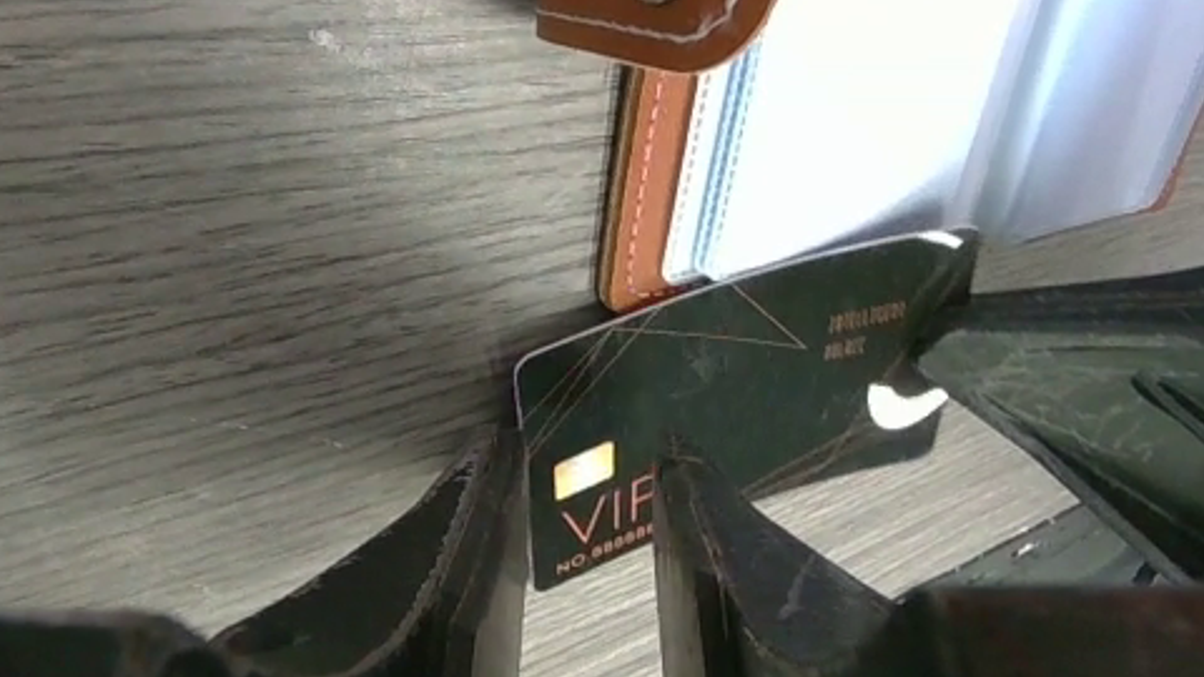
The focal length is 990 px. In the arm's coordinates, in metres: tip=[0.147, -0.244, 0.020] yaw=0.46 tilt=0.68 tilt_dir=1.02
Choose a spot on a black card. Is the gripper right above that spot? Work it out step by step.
Black card: pixel (753, 364)
Going straight down, the gripper lands at: (567, 433)
Error right in the picture ≈ 0.034 m
Error up in the picture ≈ 0.003 m
Picture right, in the arm's axes = (cos(yaw), sin(yaw)) = (cos(0.46), sin(0.46)) = (0.896, 0.444)
Picture up, in the arm's axes = (-sin(yaw), cos(yaw)) = (-0.444, 0.896)
Move = error right * picture right + error up * picture up = 0.034 * (0.896, 0.444) + 0.003 * (-0.444, 0.896) = (0.029, 0.018) m
Goal = tip + move = (0.147, -0.244) + (0.029, 0.018) = (0.176, -0.226) m
Length of the move = sqrt(0.029^2 + 0.018^2) = 0.034 m
Lined up (within 0.02 m)? 0.034 >= 0.02, so no
